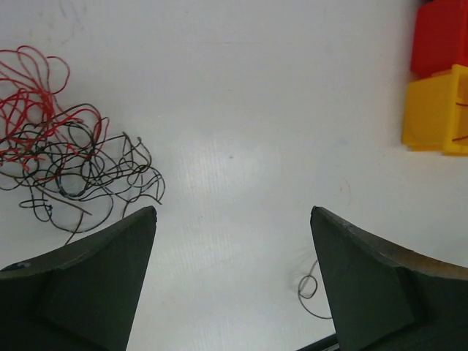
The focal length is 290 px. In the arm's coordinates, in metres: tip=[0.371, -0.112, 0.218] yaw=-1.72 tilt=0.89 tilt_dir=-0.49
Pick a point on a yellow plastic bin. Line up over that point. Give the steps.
Yellow plastic bin: at (436, 109)
Where the gripper would land: (168, 184)
Offset right in the picture ≈ 0.384 m
Offset up in the picture ≈ 0.104 m
Picture right, in the arm's axes = (cos(yaw), sin(yaw)) = (cos(-1.72), sin(-1.72)) = (-0.149, -0.989)
Picture up, in the arm's axes = (-sin(yaw), cos(yaw)) = (0.989, -0.149)
Move = offset right * picture right + offset up * picture up = 0.384 * (-0.149, -0.989) + 0.104 * (0.989, -0.149) = (0.046, -0.395) m
Goal = tip + move = (0.371, -0.112) + (0.046, -0.395) = (0.417, -0.507) m
Distance to move = sqrt(0.046^2 + (-0.395)^2) = 0.398 m
Lined up already (within 0.02 m)? 0.398 >= 0.02, so no
